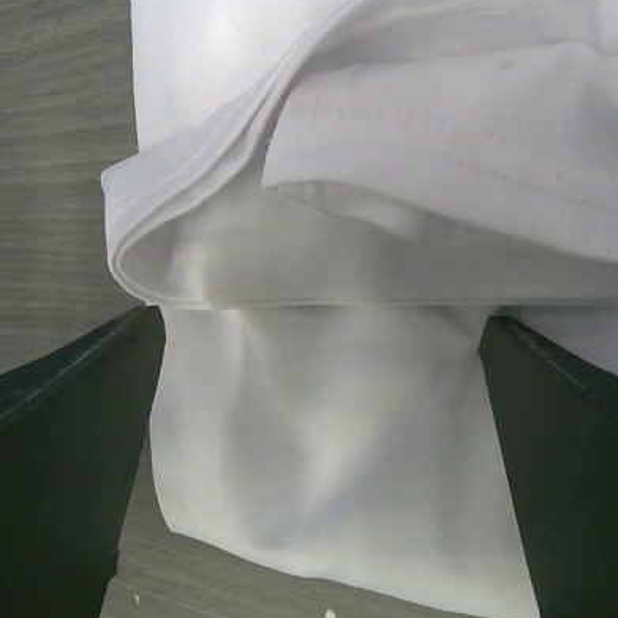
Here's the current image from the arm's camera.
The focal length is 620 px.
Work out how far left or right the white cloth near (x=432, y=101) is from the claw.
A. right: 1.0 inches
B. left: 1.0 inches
A.
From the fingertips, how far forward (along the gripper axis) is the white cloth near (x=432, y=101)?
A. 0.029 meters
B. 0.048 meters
A.
